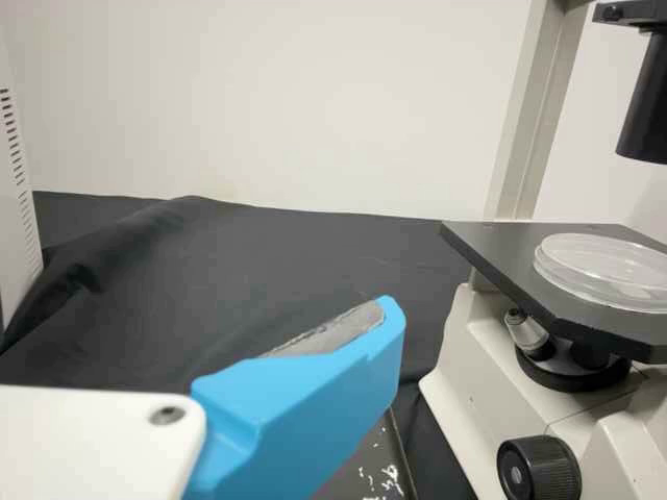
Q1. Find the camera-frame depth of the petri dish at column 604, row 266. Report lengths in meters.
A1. 0.29

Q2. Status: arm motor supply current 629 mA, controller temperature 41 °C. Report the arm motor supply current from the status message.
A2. The arm motor supply current is 629 mA.

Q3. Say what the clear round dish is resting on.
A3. The clear round dish is resting on the black stage of the microscope.

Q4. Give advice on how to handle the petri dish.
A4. Grip it gently by its sides and keep it level, since the thin clear plastic could crack or slip.

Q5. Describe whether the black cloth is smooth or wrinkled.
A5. Wrinkled, with raised folds at the left

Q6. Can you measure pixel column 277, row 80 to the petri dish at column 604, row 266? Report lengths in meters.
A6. 0.74

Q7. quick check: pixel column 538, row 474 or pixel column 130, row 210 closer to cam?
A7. pixel column 538, row 474

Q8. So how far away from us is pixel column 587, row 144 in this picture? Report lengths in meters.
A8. 0.89

